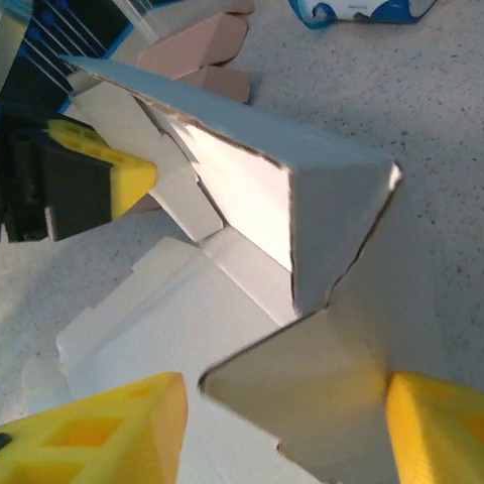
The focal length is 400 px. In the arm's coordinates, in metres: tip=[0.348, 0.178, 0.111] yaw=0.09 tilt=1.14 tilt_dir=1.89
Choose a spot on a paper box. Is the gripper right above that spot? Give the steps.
Paper box: at (311, 287)
Spot straight below the gripper: (285, 392)
Gap right in the picture ≈ 0.015 m
Gap up in the picture ≈ 0.015 m
Picture right, in the arm's axes = (cos(yaw), sin(yaw)) = (cos(0.09), sin(0.09)) = (0.996, 0.090)
Picture up, in the arm's axes = (-sin(yaw), cos(yaw)) = (-0.090, 0.996)
Move = gap right · picture right + gap up · picture up = 0.015 · (0.996, 0.090) + 0.015 · (-0.090, 0.996) = (0.014, 0.016) m
New position = tip + move = (0.348, 0.178) + (0.014, 0.016) = (0.362, 0.194) m
Distance to move = √(0.014² + 0.016²) = 0.021 m
Lined up (within 0.02 m)? 0.021 ≥ 0.02, so no
